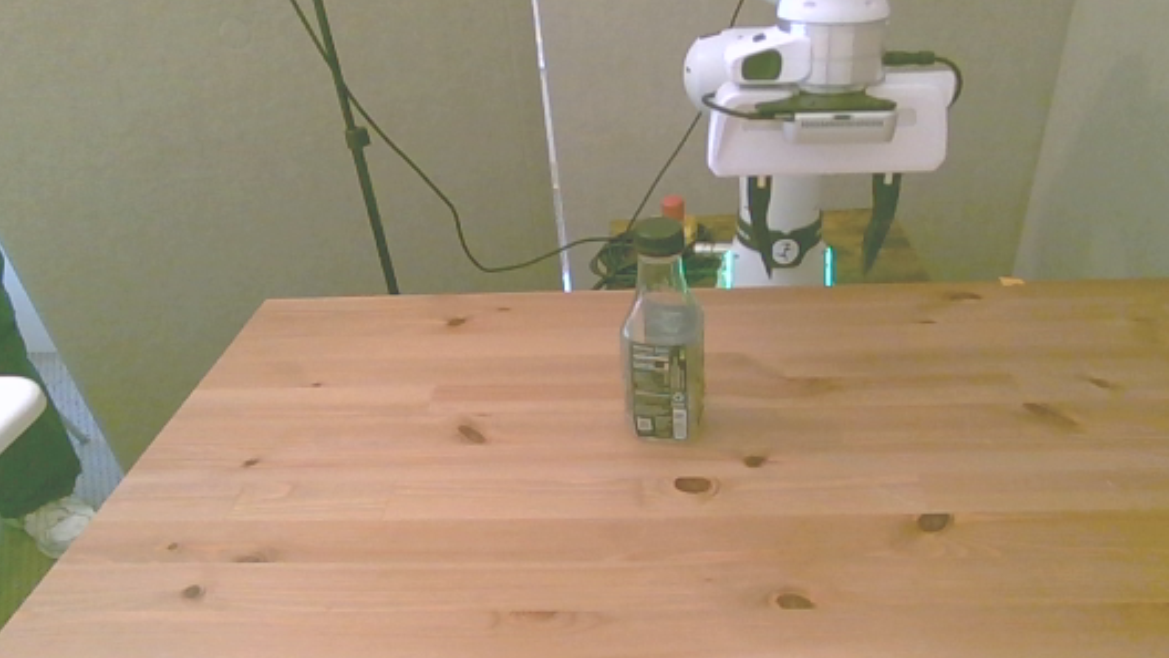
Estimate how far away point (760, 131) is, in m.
0.709
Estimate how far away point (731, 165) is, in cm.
72.3
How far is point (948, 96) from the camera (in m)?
0.705
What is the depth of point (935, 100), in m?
0.693
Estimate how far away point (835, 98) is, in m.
0.682
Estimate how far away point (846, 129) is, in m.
0.706
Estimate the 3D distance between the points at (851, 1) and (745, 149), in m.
0.138
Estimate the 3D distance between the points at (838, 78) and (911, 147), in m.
0.094
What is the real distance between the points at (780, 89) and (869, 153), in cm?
9.4
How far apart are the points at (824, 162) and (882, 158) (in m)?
0.047
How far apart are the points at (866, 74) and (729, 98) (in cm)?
10.6
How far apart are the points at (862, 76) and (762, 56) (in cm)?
7.8
